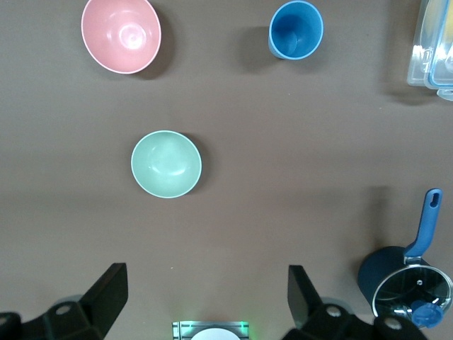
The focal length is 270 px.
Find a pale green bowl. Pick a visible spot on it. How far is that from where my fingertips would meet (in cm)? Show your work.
Where the fingertips would meet: pixel (210, 270), depth ≈ 16.4 cm
Pale green bowl: pixel (166, 163), depth ≈ 58.7 cm
Ahead = object depth - fingertip depth = 58.7 - 16.4 = 42.3 cm
Right of the fingertips ≈ -12.1 cm
Down from the fingertips ≈ -7.6 cm
Straight-line distance = sqrt(ahead^2 + right^2 + down^2) = sqrt(42.3^2 + (-12.1)^2 + (-7.6)^2) = 44.6 cm
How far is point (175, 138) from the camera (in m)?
0.560
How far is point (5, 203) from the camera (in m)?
0.611
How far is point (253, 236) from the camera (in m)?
0.642
